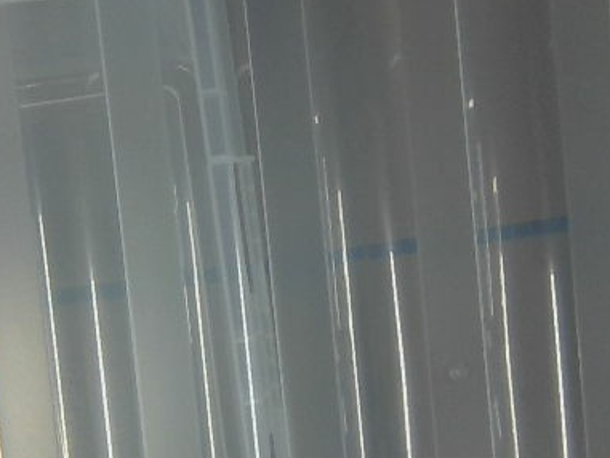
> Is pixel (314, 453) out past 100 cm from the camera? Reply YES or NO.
NO
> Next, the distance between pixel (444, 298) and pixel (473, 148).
10.0 cm
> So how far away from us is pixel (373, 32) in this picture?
48.0 cm
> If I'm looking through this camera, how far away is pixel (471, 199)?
48.8 cm
